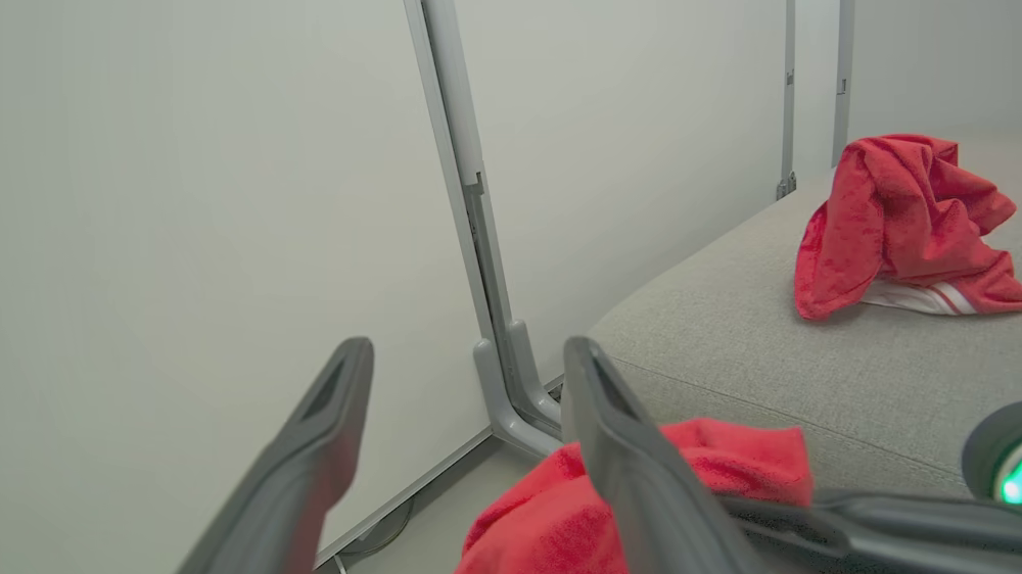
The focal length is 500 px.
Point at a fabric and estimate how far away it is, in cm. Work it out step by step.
Position in the image: (893, 248)
Endpoints: (908, 134), (913, 309)
Size in the image = sqrt((913 - 908)^2 + (309 - 134)^2) = 175 px
Physical size: about 14.8 cm
Distance = focal length * physical size / size in the image = 500 * 14.8 / 175 = 42.3 cm
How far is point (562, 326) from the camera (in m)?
0.958
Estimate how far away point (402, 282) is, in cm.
71.4
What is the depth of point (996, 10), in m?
0.899
